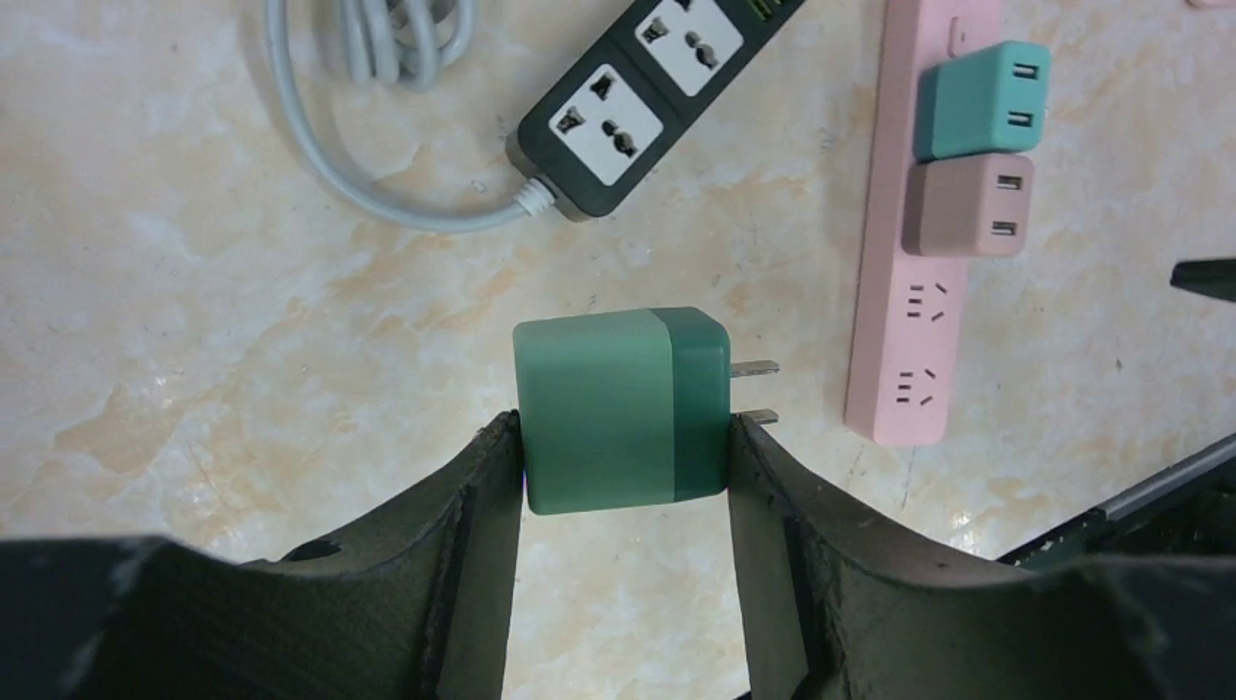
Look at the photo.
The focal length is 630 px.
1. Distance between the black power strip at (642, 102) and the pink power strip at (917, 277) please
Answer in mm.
155
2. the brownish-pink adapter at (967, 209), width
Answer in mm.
49
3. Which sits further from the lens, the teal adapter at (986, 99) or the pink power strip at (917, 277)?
pink power strip
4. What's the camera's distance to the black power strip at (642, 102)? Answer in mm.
245
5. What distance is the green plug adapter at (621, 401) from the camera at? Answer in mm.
129
